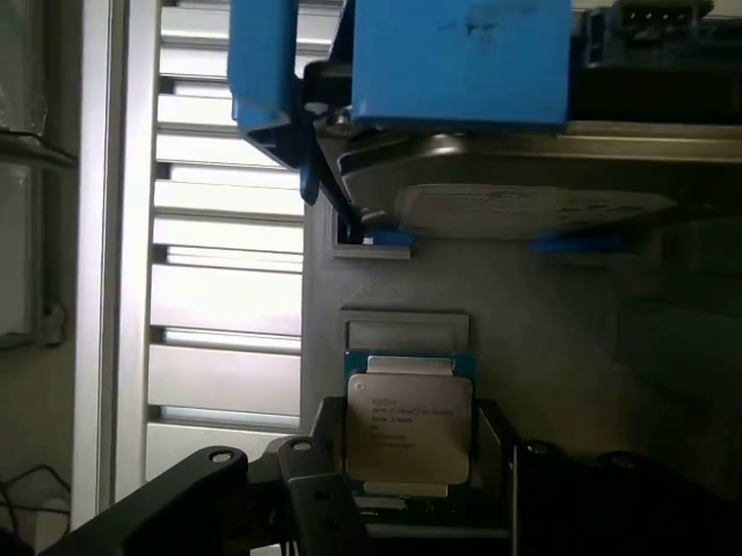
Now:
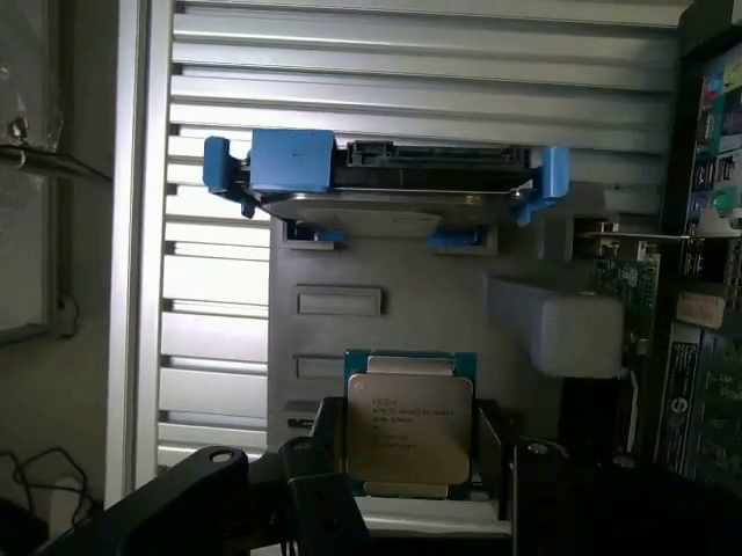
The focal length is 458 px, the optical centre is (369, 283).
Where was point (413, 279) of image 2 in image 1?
[510, 300]
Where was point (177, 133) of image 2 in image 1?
[171, 91]
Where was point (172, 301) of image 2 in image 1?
[164, 329]
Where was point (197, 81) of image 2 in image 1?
[200, 16]
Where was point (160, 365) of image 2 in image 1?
[147, 418]
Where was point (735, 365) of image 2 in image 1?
out of view
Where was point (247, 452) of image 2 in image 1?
hidden
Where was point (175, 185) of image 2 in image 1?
[168, 166]
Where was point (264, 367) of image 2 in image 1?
[294, 423]
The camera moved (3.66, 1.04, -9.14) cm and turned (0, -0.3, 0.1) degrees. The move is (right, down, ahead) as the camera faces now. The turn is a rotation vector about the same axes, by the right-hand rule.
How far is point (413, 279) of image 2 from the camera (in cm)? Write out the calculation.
Same point in image 1: (510, 300)
Lens distortion: small
Without the rotation = (510, 300) rotated by (0, 0.3, -0.1) degrees = (513, 300)
Shift in x = 513 − 413 = 100 px
Pixels from centre = 513 − 369 = 144 px
Depth = (focal length × move right − pixels from centre × move ahead) ÷ shift = (458 × 3.66 − 144 × (-9.14)) ÷ 100 = (1676.28 − (-1316.16)) ÷ 100 = 2992.44 ÷ 100 = 29.9 cm
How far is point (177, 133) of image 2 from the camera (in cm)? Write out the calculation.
Same point in image 1: (171, 91)
Lens distortion: small
Without the rotation = (171, 91) rotated by (0, 0.3, -0.1) degrees = (174, 92)
Shift in y = 92 − 133 = -41 px
Pixels from centre = 92 − 283 = -191 px
Depth = (focal length × move down − pixels from centre × move ahead) ÷ shift = (458 × 1.04 − (-191) × (-9.14)) ÷ (-41) = (476.32 − 1745.74) ÷ (-41) = -1269.42 ÷ (-41) = 31.0 cm
